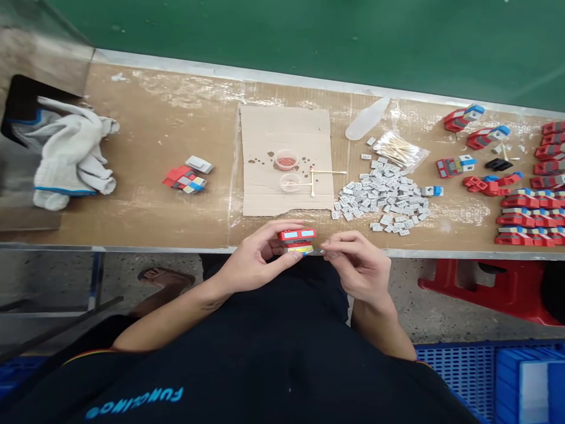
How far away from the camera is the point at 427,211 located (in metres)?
0.33

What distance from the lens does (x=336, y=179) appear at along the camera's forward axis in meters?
0.33

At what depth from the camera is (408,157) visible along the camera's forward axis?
1.063 ft

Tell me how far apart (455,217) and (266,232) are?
0.38 meters

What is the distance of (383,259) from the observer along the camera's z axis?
20.0cm

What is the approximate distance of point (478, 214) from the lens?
349 millimetres

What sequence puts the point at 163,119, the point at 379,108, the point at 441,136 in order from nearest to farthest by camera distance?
the point at 379,108
the point at 163,119
the point at 441,136

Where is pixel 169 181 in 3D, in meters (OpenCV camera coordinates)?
(-0.166, -0.060, 0.282)

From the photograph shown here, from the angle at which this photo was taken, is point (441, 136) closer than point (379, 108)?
No

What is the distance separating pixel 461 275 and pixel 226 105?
1712 millimetres

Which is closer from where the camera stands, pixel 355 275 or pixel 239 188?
pixel 355 275

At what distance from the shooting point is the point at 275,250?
0.27m

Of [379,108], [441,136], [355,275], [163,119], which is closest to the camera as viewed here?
[355,275]

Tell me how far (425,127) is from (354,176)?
0.659ft

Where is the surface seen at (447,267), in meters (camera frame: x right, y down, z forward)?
(0.911, 0.409, 0.959)

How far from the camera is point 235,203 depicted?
12.45 inches

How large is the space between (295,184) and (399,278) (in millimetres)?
1193

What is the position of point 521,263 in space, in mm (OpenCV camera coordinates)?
(1023, 293, 723)

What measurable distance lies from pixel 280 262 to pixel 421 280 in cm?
130.6

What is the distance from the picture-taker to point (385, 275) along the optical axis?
20.5cm

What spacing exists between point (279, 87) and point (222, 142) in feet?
0.55

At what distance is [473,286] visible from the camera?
117.1cm
